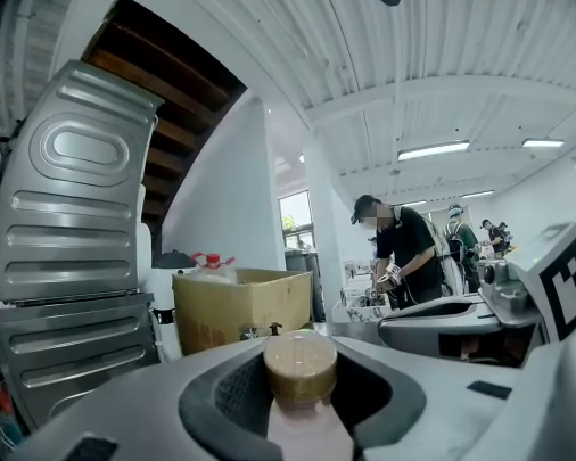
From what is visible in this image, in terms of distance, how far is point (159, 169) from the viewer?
4.719ft

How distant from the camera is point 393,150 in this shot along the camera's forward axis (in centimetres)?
230.9

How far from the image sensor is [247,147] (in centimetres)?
142.5

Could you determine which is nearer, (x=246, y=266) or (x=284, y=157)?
(x=246, y=266)

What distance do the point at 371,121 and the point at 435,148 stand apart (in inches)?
45.19

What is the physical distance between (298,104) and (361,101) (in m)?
0.682

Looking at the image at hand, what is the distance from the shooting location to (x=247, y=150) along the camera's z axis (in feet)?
4.658

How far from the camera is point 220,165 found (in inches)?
61.44

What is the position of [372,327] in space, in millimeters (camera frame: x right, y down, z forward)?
(400, 451, 675)

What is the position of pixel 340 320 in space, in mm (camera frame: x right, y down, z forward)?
(415, 705, 1199)

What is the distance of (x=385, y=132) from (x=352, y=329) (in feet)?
8.977

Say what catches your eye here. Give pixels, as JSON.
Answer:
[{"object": "bottle", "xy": [303, 429]}]

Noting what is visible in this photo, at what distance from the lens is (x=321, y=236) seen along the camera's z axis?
190.1 centimetres

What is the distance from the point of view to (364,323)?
0.730m

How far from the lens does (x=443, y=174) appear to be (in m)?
3.362

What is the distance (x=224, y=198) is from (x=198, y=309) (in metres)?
1.037

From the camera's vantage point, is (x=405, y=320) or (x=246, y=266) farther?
(x=246, y=266)
